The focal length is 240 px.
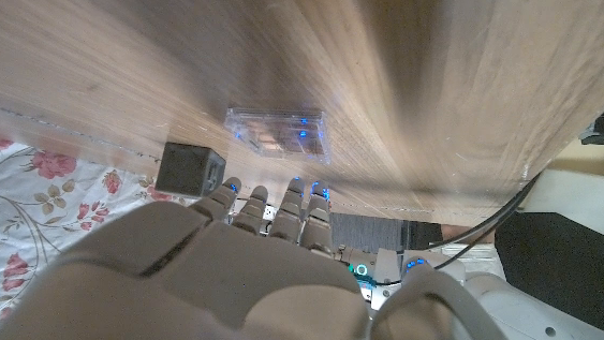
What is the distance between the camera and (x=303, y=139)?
189 millimetres

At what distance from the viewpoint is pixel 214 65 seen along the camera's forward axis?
0.13 m

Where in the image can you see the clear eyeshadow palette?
(277,131)

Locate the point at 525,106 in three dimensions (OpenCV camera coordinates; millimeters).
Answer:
(110, -29, 120)

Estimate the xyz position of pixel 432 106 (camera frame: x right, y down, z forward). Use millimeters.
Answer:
(71, -31, 132)

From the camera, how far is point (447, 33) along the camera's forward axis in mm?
88

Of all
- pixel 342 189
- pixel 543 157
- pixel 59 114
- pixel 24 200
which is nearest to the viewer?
pixel 543 157

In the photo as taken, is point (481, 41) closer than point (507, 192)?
Yes

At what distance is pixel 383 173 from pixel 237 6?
0.22m

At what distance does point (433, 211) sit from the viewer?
1.530ft

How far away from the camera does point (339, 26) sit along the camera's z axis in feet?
0.30

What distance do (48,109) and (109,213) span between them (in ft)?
1.25

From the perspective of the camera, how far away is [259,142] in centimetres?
21.0

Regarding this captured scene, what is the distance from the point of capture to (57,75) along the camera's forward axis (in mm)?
163

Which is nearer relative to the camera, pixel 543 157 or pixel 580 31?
pixel 580 31

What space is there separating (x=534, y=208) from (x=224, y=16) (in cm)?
192.3

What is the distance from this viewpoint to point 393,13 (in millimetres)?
84

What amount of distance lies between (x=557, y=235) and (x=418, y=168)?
71.11 inches
